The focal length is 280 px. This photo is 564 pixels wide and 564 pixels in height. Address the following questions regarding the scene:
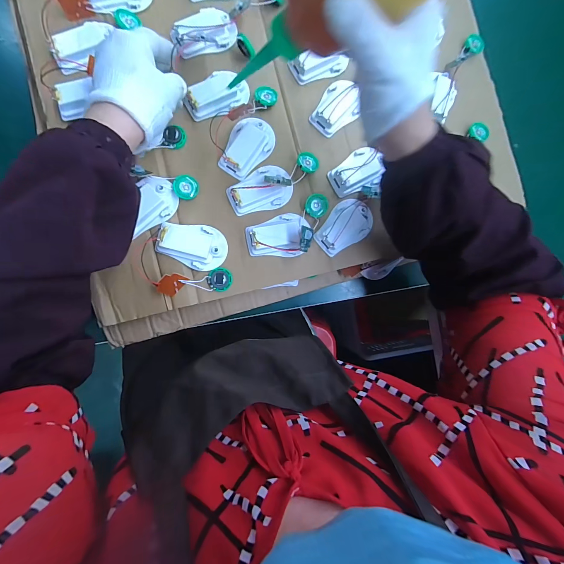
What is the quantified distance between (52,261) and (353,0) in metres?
0.26

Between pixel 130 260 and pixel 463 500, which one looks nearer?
pixel 463 500

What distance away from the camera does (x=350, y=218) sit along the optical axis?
347 mm

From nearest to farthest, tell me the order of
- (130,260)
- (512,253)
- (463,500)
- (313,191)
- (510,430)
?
(463,500) → (510,430) → (512,253) → (130,260) → (313,191)

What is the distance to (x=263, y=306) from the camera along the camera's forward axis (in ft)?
1.24

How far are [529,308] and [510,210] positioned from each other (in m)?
0.09

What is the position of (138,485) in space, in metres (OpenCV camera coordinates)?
(-0.102, 0.144, 0.199)

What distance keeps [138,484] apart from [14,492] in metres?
0.07

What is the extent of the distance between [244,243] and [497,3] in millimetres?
1909

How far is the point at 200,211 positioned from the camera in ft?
1.14

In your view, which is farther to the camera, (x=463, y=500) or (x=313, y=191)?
(x=313, y=191)

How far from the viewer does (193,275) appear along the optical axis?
1.118ft

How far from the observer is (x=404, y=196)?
0.862 ft

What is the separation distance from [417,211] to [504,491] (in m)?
0.21

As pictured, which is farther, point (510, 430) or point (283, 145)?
point (283, 145)

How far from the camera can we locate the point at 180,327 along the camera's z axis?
36.0 centimetres

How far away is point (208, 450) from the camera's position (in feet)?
0.74

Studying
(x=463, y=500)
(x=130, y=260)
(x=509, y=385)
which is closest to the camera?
(x=463, y=500)

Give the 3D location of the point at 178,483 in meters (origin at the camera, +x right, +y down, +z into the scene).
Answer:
(-0.074, 0.142, 0.200)

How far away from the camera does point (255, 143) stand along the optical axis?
341 millimetres

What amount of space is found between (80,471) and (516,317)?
1.215 feet

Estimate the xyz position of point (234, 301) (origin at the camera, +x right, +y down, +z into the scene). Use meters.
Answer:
(-0.063, 0.026, 0.372)

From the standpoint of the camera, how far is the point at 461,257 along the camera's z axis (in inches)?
10.71
